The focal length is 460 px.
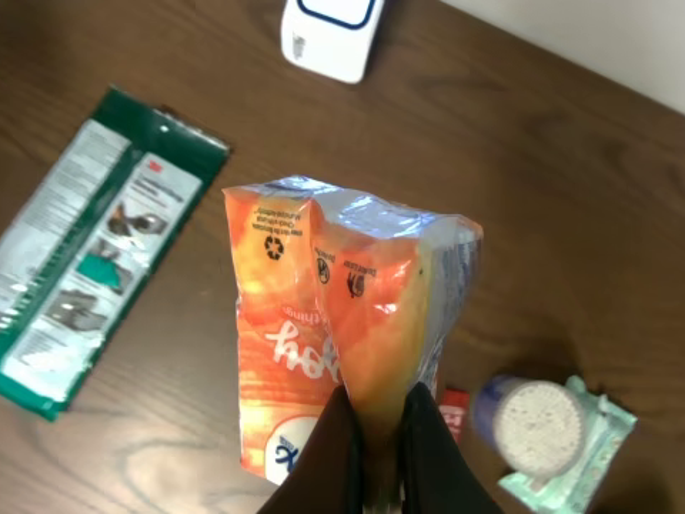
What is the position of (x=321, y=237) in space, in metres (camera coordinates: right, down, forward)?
(-0.004, -0.004, 0.089)

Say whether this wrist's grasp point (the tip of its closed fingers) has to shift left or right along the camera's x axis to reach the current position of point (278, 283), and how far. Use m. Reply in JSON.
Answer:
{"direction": "left", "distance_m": 0.020}

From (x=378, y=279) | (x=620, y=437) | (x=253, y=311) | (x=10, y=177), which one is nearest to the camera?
(x=378, y=279)

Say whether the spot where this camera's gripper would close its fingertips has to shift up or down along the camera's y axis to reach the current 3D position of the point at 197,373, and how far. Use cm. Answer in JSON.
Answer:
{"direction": "down", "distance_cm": 7.8}

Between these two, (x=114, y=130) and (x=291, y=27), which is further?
(x=114, y=130)

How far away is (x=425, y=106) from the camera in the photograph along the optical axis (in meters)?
0.501

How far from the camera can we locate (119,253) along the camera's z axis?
458 millimetres

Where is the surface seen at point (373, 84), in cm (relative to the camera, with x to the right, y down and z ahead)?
(3.4, -18.8, 50.2)

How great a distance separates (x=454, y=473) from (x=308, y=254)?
2.09 inches

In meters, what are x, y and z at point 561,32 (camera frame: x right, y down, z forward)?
(0.238, -0.244, 0.482)

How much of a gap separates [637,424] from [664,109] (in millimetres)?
359

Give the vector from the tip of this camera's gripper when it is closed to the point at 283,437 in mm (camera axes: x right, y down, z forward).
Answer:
(-21, 10, 20)

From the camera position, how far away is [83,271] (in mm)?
454

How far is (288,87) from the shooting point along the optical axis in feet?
1.636

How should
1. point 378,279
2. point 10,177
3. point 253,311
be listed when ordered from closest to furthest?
point 378,279, point 253,311, point 10,177

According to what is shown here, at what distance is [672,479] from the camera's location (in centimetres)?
45.8

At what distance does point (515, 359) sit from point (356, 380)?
0.435 meters

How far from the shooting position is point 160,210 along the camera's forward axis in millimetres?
464

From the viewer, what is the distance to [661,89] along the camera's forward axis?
0.493 meters

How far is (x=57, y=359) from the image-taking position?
44.3 cm

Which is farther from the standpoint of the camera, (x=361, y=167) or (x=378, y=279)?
(x=361, y=167)

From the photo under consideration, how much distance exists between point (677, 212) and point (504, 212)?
20.4cm

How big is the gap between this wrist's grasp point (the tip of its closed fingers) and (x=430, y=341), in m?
0.023

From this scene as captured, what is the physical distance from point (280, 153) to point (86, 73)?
21.6 cm

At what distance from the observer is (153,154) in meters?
0.475

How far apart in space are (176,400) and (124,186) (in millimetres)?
214

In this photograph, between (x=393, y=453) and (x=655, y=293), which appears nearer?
(x=393, y=453)
